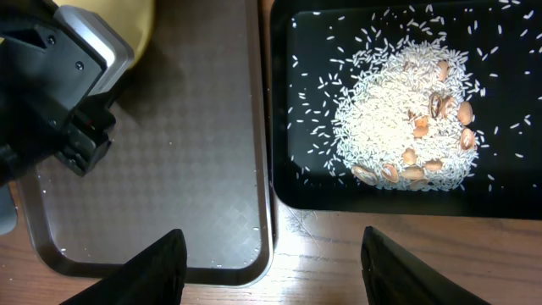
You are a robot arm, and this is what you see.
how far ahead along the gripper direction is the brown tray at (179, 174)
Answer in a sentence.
Counting only the direction the gripper points, the brown tray at (179, 174) is ahead of the jaw tips by 190 millimeters.

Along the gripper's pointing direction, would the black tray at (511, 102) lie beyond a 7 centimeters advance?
yes

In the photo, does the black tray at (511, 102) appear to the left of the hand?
no

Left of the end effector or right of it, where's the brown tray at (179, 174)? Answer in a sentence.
With respect to the fingers, the brown tray at (179, 174) is located on the left.

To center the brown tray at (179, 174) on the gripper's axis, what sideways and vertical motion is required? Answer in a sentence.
The alignment correction needed for the brown tray at (179, 174) in the end effector's frame is 98 millimeters left and 77 millimeters down.

